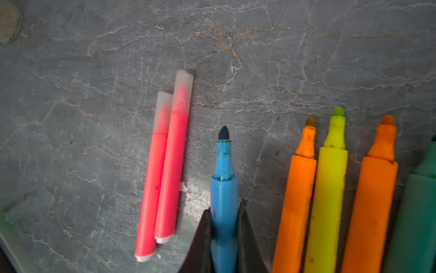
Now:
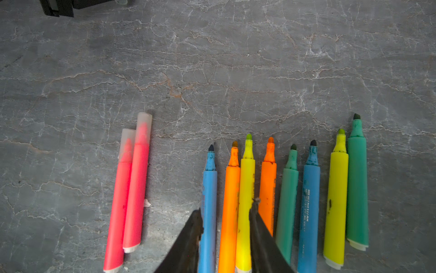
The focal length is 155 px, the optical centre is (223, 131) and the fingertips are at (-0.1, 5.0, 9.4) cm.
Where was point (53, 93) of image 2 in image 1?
[96, 53]
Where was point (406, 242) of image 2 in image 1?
out of view
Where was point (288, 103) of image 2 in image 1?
[431, 54]
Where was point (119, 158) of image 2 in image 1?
[154, 128]
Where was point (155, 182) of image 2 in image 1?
[194, 163]
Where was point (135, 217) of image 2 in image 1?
[168, 203]
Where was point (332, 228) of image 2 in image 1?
out of view
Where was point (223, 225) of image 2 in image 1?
[280, 244]
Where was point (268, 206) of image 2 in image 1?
[375, 237]
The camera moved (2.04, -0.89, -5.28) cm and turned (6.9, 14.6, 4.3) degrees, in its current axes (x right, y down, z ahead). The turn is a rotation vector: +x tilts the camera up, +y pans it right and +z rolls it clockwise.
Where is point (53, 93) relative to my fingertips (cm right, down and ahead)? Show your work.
In image 1: (96, 53)
Lens distortion: small
Corrected for the turn = (96, 53) rotated by (-6.9, -14.6, -4.3) degrees = (15, 69)
Parallax in x = 15 - 53 = -38 px
Pixels from centre = 15 - 223 = -208 px
Depth = (focal length * move right - pixels from centre * move ahead) / parallax = (155 * 2.04 - (-208) * (-5.28)) / (-38) = (316.2 - 1098.24) / (-38) = -782.04 / (-38) = 20.6 cm
Right of the camera ~ -22.9 cm
Down from the camera ~ -4.6 cm
Offset = (right, down, depth) - fingertips = (-22.9, -4.6, 20.6) - (-0.1, 5.0, 9.4) = (-22.8, -9.6, 11.2) cm
Between the fingers? no
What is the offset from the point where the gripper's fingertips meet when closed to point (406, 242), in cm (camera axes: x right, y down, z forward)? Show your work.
In image 1: out of view, so can't triangulate
Estimated depth ~ 14.7 cm
Right of the camera ~ 17.4 cm
Down from the camera ~ 10.0 cm
Offset = (right, down, depth) - fingertips = (17.4, 10.0, 14.7) - (-0.1, 5.0, 9.4) = (17.5, 5.0, 5.3) cm
Between the fingers? no
